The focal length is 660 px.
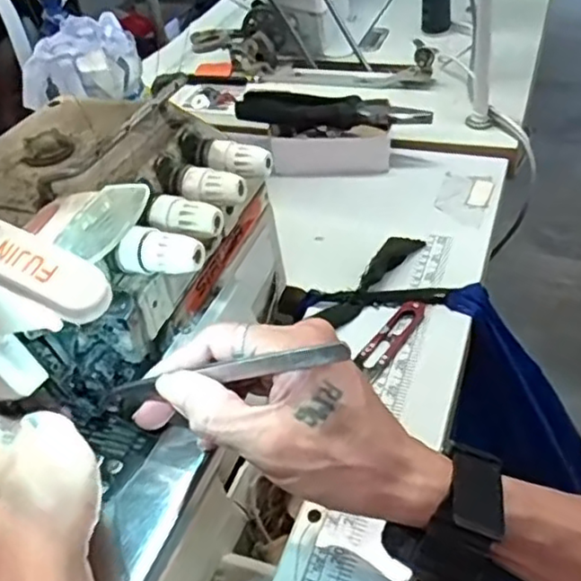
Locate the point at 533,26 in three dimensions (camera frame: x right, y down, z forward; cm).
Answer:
(36.6, -39.7, 97.6)

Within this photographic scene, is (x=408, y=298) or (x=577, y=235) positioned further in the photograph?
(x=577, y=235)

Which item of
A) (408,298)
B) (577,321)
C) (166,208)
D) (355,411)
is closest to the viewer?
(355,411)

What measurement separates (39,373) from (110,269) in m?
0.06

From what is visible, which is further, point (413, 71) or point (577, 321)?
point (577, 321)

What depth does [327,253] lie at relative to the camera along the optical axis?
60.2 cm

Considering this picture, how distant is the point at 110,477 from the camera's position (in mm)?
328

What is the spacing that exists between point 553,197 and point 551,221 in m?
0.10

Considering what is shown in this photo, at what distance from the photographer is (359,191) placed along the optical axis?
2.237 ft

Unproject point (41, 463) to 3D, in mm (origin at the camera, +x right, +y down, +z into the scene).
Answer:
(-93, 65, 253)

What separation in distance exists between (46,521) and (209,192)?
7.40 inches

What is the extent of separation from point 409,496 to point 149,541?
0.12 m

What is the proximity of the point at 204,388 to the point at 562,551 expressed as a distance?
18.0 cm

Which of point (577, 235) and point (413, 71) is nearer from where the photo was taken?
point (413, 71)

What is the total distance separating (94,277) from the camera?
0.22m

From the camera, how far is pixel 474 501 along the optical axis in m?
0.28

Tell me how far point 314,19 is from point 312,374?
0.73 m

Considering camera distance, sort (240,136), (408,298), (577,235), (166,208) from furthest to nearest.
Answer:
(577,235) > (240,136) > (408,298) > (166,208)

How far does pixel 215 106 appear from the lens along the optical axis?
845 millimetres

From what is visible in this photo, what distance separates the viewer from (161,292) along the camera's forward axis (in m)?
0.37

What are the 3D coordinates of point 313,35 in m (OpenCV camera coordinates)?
(0.033, -0.357, 0.917)

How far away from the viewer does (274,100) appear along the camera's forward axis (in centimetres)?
70.9

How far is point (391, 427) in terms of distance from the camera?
307 millimetres
